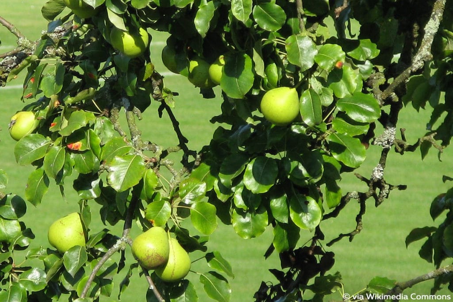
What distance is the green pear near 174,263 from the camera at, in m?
1.38
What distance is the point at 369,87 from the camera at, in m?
1.56
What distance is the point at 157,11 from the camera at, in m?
1.40
